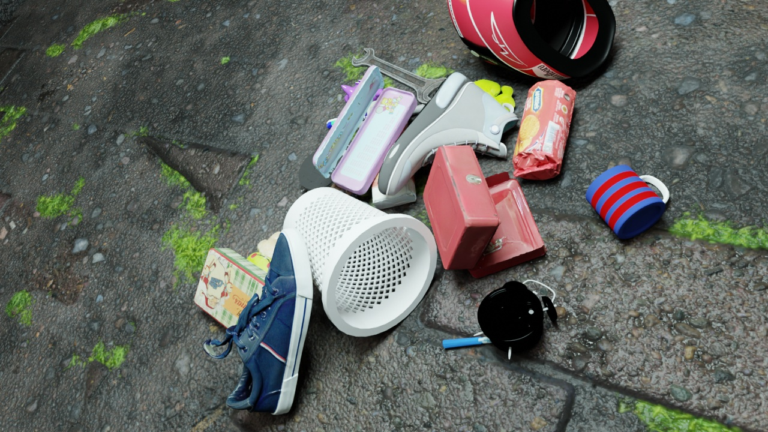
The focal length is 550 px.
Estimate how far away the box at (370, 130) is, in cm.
96.6
